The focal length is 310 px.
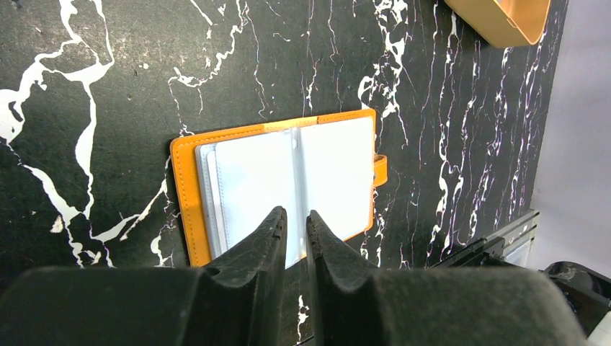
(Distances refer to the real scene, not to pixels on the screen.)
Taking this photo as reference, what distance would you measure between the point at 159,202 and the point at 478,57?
0.38m

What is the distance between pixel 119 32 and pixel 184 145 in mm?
58

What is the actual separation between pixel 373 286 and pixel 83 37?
157 mm

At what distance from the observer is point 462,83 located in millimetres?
351

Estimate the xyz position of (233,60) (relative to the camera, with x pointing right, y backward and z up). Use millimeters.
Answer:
(-38, -176, 65)

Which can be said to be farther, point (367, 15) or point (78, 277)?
point (367, 15)

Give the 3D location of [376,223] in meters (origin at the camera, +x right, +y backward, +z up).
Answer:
(0.072, -0.293, -0.044)

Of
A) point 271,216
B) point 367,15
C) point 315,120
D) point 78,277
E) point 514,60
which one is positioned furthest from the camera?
point 514,60

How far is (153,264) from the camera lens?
0.17 m

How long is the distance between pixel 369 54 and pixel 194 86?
14.5 cm

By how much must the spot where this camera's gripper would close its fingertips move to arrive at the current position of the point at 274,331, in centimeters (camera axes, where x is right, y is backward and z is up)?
(-0.6, 5.1, -3.2)

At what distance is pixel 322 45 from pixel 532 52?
441 mm

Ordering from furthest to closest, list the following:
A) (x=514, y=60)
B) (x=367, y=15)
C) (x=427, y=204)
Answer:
(x=514, y=60)
(x=427, y=204)
(x=367, y=15)

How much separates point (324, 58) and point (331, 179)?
0.09m

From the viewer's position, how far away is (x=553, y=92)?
0.59 m

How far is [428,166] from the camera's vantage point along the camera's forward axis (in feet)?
1.10

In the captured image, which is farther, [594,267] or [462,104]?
[594,267]

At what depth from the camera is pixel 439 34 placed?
0.993ft

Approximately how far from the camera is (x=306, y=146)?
0.21 m

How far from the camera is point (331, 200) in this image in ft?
0.76

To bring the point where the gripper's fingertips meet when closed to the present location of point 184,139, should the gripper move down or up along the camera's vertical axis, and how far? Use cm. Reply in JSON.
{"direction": "up", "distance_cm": 3.7}

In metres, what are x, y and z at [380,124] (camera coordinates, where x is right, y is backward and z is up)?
(0.069, -0.269, 0.045)

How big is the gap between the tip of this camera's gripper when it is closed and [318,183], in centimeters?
7.3

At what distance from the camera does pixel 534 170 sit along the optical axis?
596 millimetres

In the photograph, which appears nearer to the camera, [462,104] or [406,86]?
[406,86]

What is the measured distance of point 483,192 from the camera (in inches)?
17.68

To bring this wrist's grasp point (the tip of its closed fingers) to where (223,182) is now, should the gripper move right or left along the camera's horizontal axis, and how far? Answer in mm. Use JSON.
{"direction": "left", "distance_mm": 40}
